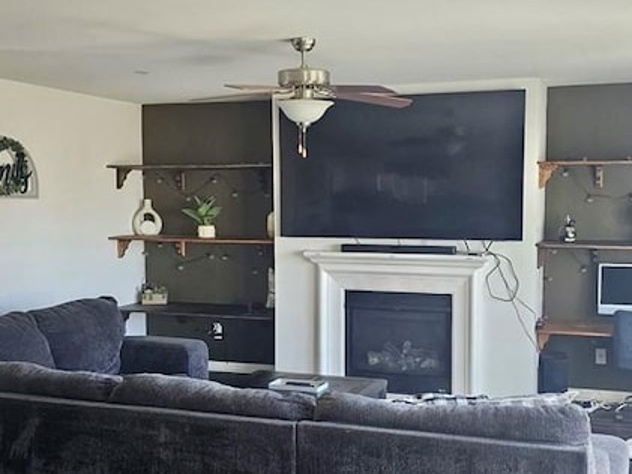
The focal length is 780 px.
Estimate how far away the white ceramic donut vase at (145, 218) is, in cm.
714.5
